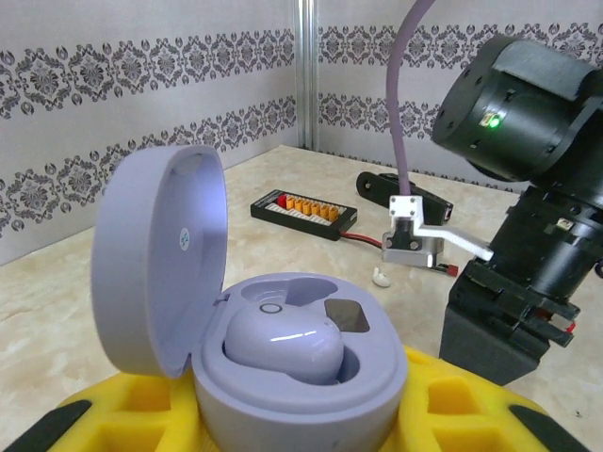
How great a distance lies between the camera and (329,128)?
86.4cm

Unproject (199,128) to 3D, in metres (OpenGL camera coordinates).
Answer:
(-0.170, 0.178, -0.656)

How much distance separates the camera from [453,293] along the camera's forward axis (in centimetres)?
24.2

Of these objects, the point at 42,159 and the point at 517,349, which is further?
the point at 42,159

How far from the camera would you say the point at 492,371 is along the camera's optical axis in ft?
0.754

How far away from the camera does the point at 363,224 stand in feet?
1.721

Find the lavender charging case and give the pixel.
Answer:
(283, 367)

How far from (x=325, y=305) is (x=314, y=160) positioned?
690mm

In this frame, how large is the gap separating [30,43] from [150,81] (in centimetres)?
15.8

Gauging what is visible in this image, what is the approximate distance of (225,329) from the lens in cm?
7.3

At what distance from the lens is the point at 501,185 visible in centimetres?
68.1

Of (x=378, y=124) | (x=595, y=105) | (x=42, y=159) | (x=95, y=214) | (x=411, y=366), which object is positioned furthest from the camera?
(x=378, y=124)

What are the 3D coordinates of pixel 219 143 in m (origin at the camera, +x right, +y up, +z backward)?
(-0.144, 0.162, -0.701)

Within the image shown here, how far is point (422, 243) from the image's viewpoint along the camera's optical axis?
0.878 feet

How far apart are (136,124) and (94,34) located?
12.7 centimetres

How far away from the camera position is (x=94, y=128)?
51.2 centimetres

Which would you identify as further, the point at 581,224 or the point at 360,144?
the point at 360,144

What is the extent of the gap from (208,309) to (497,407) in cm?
6.0
